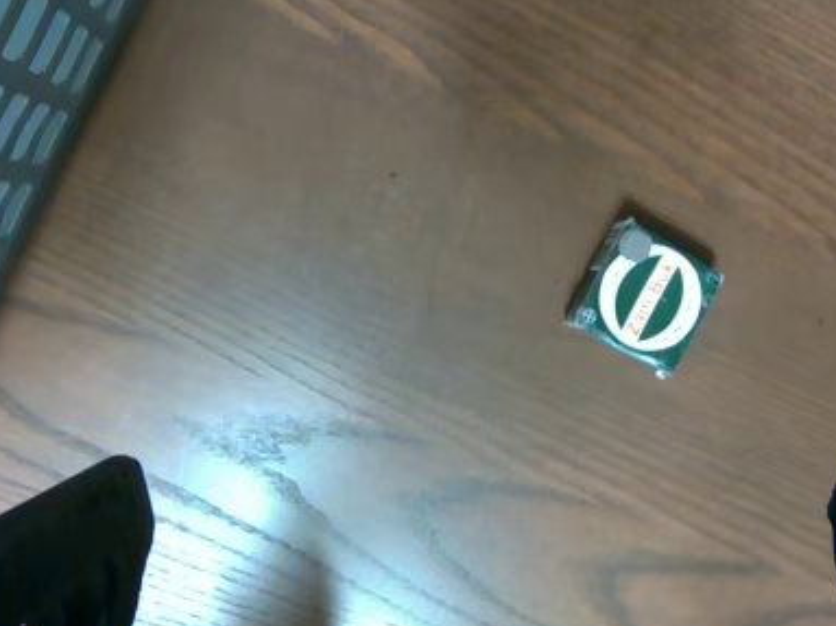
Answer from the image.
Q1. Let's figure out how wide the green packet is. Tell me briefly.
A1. A grasp on the green packet requires a jaw opening of about 7 cm.

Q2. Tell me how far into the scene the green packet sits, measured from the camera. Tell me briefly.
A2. The range from the camera to the green packet is 38 cm.

